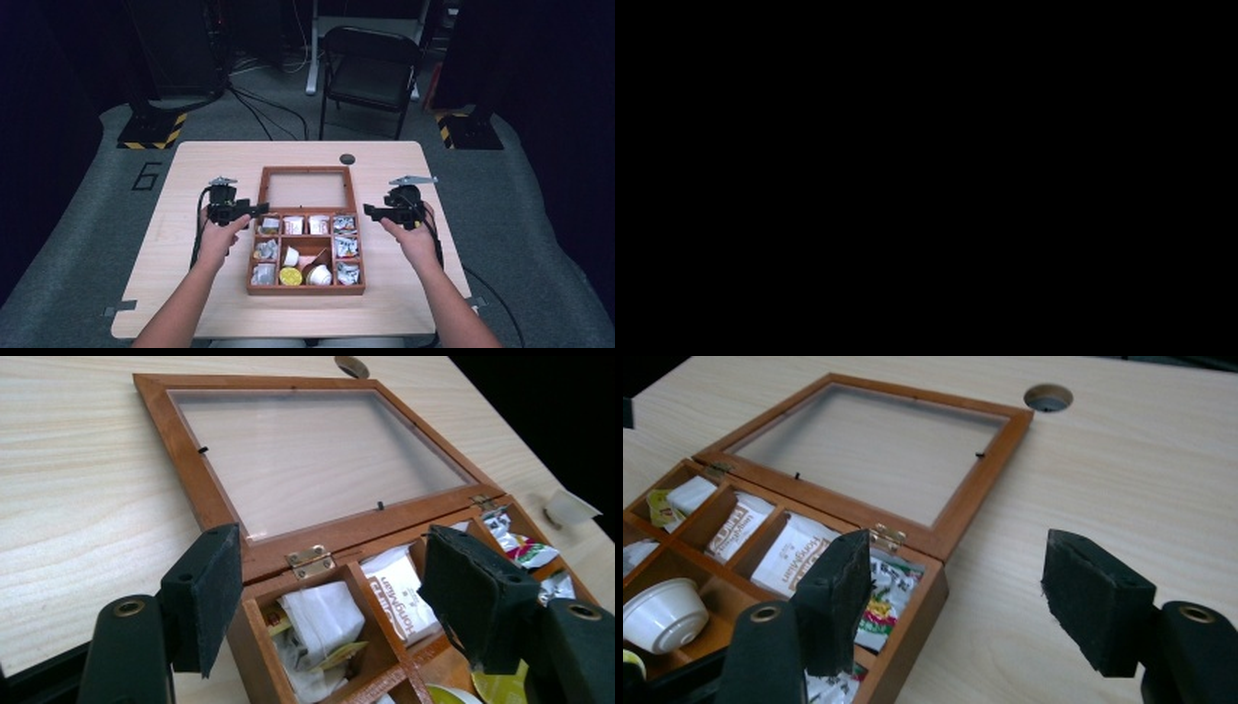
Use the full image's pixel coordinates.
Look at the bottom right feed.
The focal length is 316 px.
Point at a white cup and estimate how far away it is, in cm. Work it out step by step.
Pixel: (663, 613)
Opposite edges: (647, 588), (677, 647)
Size in the image = sqrt((677 - 647)^2 + (647 - 588)^2) = 66 px
Real size ≈ 4.5 cm
Depth = focal length * real size / size in the image = 316 * 4.5 / 66 = 21.5 cm
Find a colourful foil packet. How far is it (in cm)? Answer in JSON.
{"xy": [891, 596], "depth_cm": 19.1}
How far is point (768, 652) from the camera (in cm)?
5.6
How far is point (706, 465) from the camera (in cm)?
27.3
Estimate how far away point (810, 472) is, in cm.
31.8
